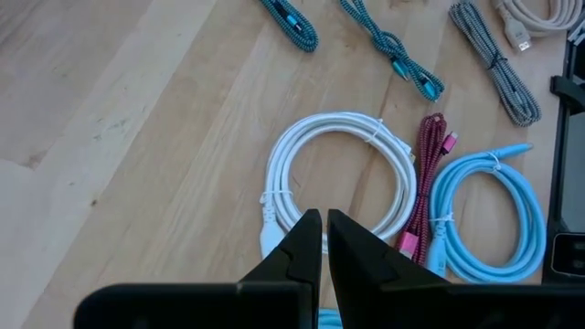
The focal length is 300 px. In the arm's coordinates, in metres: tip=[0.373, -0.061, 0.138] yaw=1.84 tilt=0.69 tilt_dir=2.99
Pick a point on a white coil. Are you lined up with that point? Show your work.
White coil: at (340, 183)
Where the gripper would land, going straight down: (252, 235)
Error right in the picture: about 0.077 m
Error up in the picture: about 0.047 m
Picture right, in the arm's axes = (cos(yaw), sin(yaw)) = (cos(1.84), sin(1.84)) = (-0.266, 0.964)
Picture up, in the arm's axes = (-sin(yaw), cos(yaw)) = (-0.964, -0.266)
Move = error right * picture right + error up * picture up = 0.077 * (-0.266, 0.964) + 0.047 * (-0.964, -0.266) = (-0.066, 0.062) m
Goal = tip + move = (0.373, -0.061) + (-0.066, 0.062) = (0.307, 0.001) m
Length of the move = sqrt((-0.066)^2 + 0.062^2) = 0.091 m
Lined up (within 0.02 m)? 0.091 >= 0.02, so no
